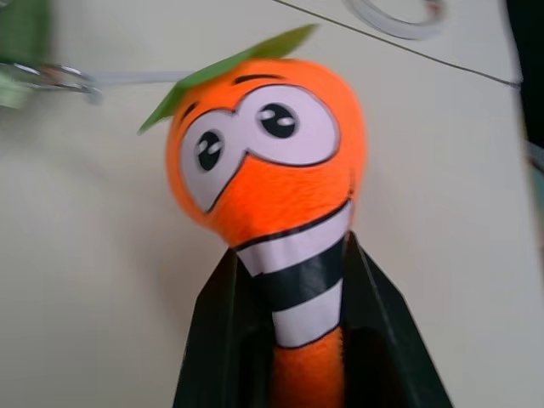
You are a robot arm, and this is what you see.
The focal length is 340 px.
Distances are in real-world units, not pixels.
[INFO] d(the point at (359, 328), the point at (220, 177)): 38 millimetres
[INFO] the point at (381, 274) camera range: 68 millimetres
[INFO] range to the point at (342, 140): 70 millimetres
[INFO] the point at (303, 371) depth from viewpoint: 60 millimetres
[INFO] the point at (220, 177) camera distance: 67 millimetres
